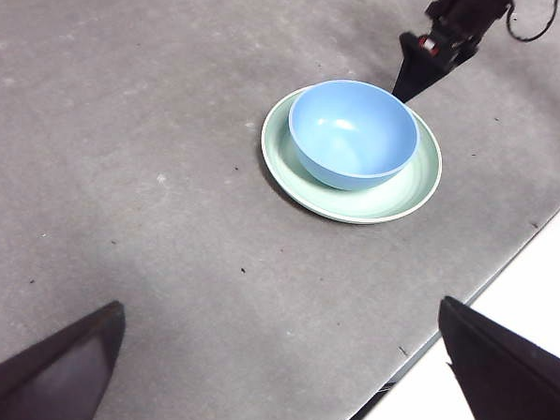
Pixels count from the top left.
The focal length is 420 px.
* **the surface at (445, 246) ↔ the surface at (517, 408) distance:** 37.0 centimeters
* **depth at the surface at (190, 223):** 41.9 centimeters
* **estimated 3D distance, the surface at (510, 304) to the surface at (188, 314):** 30.1 centimeters
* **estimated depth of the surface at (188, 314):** 37.0 centimeters
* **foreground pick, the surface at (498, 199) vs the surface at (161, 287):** the surface at (161, 287)
